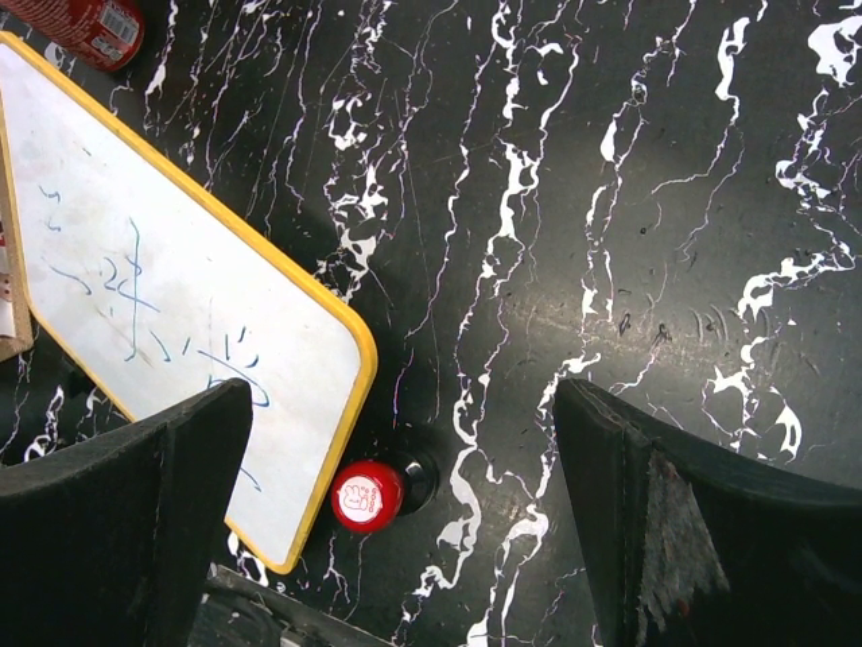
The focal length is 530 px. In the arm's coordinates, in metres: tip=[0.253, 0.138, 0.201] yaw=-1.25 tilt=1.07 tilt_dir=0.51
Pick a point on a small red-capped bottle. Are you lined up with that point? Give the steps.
Small red-capped bottle: at (391, 485)
Where the gripper would land, going straight down: (508, 402)
Gap right in the picture ≈ -0.050 m
Gap up in the picture ≈ -0.043 m
Picture right, in the arm's axes = (cos(yaw), sin(yaw)) = (cos(-1.25), sin(-1.25)) = (0.315, -0.949)
Picture up, in the arm's axes = (-sin(yaw), cos(yaw)) = (0.949, 0.315)
Move = gap right × picture right + gap up × picture up = -0.050 × (0.315, -0.949) + (-0.043) × (0.949, 0.315) = (-0.057, 0.034) m
Goal = tip + move = (0.253, 0.138) + (-0.057, 0.034) = (0.196, 0.172) m
Length of the move = √((-0.057)² + 0.034²) = 0.066 m
Lined up (within 0.02 m)? 0.066 ≥ 0.02, so no
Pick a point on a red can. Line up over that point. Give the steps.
Red can: at (100, 30)
Where the gripper would land, going straight down: (508, 402)
Gap right in the picture ≈ -0.300 m
Gap up in the picture ≈ 0.286 m
Picture right, in the arm's axes = (cos(yaw), sin(yaw)) = (cos(-1.25), sin(-1.25)) = (0.315, -0.949)
Picture up, in the arm's axes = (-sin(yaw), cos(yaw)) = (0.949, 0.315)
Move = gap right × picture right + gap up × picture up = -0.300 × (0.315, -0.949) + 0.286 × (0.949, 0.315) = (0.177, 0.375) m
Goal = tip + move = (0.253, 0.138) + (0.177, 0.375) = (0.430, 0.513) m
Length of the move = √(0.177² + 0.375²) = 0.415 m
Lined up before the move (within 0.02 m)? 0.415 ≥ 0.02, so no
